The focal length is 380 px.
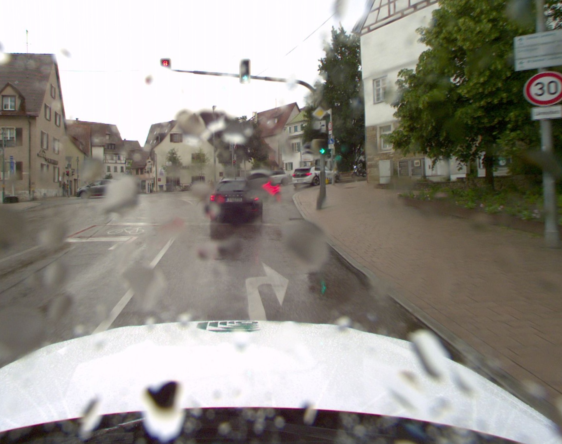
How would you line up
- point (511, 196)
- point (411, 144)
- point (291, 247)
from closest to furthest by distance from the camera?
point (291, 247), point (511, 196), point (411, 144)

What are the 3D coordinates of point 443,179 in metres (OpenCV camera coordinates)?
(8.29, -2.32, 21.33)

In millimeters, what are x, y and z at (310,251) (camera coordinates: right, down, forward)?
(546, 578, 8352)

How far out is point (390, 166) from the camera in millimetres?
23792

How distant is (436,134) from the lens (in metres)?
14.2

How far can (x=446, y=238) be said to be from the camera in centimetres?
892

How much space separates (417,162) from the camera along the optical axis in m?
22.3

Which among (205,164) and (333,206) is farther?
(205,164)

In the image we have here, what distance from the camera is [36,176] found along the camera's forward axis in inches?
1275

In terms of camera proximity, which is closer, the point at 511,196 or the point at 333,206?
the point at 511,196

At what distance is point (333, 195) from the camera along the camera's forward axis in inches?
807

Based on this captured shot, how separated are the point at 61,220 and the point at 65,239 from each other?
15.8 ft

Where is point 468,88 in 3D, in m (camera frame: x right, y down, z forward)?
(5.25, -3.83, 11.46)

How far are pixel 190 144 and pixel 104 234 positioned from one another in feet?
149

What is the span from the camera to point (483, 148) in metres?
12.5

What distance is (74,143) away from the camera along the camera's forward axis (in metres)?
51.1

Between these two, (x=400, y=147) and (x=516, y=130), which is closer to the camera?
(x=516, y=130)

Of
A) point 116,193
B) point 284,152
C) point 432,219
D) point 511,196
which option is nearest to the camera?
point 432,219

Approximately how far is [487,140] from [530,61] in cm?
539

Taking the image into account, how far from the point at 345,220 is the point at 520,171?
9.69 meters

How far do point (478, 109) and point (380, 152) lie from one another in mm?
13099

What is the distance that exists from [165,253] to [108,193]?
24.8 meters

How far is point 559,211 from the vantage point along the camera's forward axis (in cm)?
917
